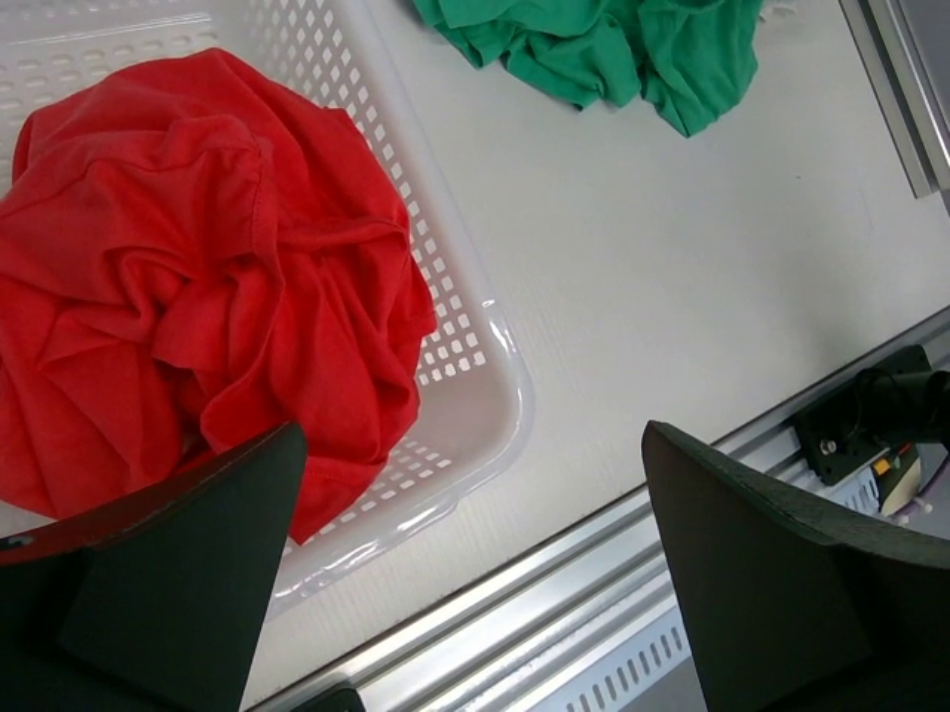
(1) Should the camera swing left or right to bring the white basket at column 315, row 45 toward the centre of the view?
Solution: left
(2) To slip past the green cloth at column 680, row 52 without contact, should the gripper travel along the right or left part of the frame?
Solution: left
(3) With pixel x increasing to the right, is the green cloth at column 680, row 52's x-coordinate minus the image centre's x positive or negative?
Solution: positive
